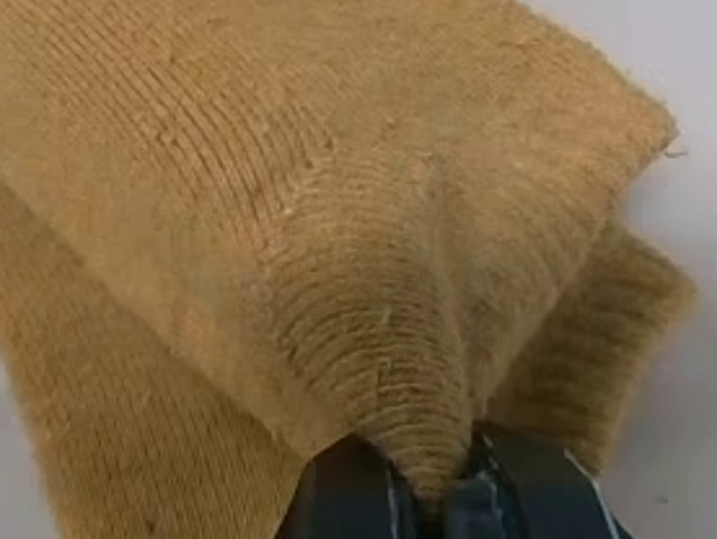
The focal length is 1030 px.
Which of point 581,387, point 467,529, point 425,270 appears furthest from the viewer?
point 581,387

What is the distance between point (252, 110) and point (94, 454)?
43 millimetres

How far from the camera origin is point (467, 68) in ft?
0.454

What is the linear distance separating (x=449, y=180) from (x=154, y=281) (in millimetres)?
34

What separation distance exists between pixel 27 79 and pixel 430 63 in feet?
0.171

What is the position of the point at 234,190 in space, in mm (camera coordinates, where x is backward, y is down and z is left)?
(-105, -8, 13)

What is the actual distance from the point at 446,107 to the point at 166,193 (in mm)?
40

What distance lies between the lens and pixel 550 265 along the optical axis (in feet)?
0.374

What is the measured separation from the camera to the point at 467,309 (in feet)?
0.334

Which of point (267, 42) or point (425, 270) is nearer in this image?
point (425, 270)

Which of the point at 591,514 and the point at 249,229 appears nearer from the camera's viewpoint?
the point at 591,514

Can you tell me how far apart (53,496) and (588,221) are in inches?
2.82

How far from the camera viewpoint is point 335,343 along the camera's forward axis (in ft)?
0.289

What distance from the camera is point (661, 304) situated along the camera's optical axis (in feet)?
0.415

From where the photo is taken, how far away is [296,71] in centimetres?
12.2

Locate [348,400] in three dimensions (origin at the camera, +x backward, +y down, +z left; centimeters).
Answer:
(-8.6, 1.1, 0.1)

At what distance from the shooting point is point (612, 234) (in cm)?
13.0

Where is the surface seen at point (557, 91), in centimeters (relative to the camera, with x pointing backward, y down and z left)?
(-13.8, -2.3, -2.6)

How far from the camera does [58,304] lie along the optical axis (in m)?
0.126

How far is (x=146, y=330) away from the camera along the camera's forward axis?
0.121 metres

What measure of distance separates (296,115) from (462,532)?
0.055 metres

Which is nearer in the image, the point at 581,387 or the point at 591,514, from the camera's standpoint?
the point at 591,514

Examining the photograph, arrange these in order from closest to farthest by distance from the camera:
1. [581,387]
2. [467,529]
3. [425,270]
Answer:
[467,529] < [425,270] < [581,387]
